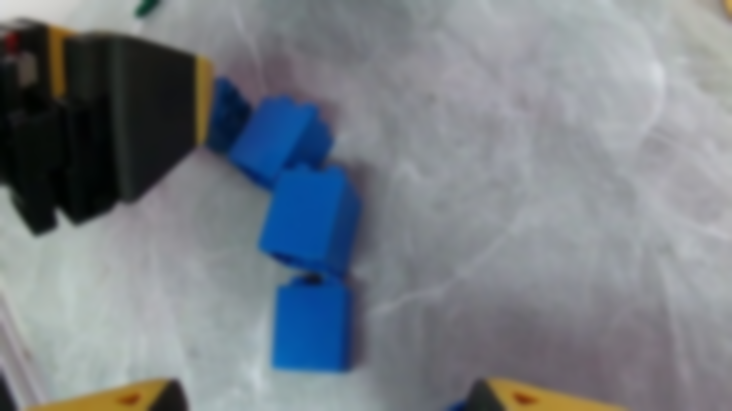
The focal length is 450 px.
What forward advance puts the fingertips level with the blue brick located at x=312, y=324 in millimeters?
79mm
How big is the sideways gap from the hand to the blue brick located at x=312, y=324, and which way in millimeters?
6mm left
